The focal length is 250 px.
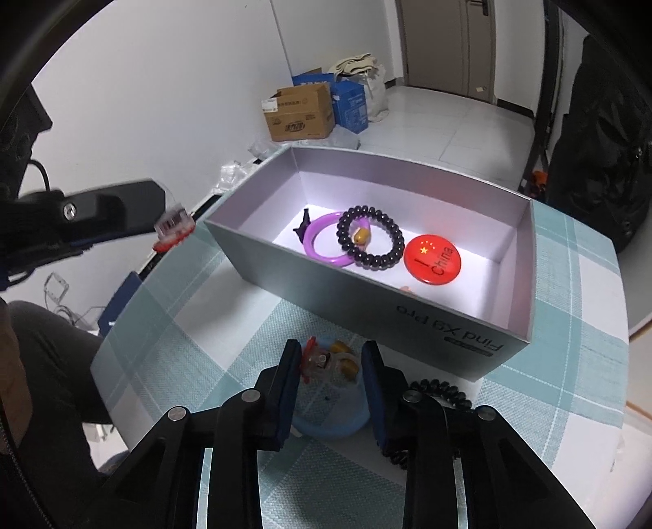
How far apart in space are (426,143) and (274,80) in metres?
0.801

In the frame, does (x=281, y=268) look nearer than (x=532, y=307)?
No

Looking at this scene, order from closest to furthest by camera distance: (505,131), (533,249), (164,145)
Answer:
(533,249), (164,145), (505,131)

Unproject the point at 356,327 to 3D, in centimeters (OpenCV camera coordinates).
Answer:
(1.4, 2.6, 14.2)

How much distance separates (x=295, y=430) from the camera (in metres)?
0.119

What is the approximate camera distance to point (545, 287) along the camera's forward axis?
0.456 ft

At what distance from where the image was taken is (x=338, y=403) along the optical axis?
12.7cm

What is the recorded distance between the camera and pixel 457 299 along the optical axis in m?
0.149

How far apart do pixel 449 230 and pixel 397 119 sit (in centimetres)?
147.3

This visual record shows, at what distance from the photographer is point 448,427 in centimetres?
6.4

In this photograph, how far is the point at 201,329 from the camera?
16.7cm

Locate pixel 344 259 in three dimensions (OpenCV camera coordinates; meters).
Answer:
(0.008, -0.016, 0.173)

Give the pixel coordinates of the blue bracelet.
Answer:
(332, 411)

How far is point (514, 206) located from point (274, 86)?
48.09 inches

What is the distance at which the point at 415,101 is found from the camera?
4.737 ft

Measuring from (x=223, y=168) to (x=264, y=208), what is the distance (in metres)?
0.905

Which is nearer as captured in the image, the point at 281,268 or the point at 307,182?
the point at 281,268

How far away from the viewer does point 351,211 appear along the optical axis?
17.8cm
